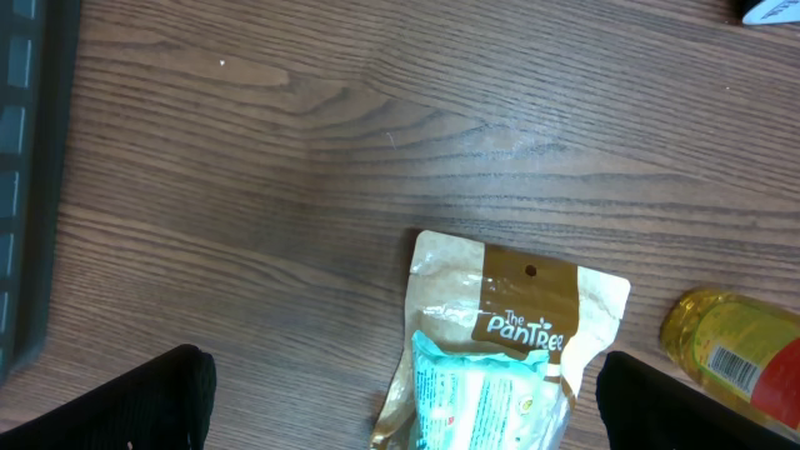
TCP lateral offset to the bottle (inches; count right as positive):
+7
the brown PanTree pouch depth value (inches):
10
the bottle depth along approach from the fingertips (inches):
4
the brown PanTree pouch L-R distance from jaws (inches; positive means right):
+2
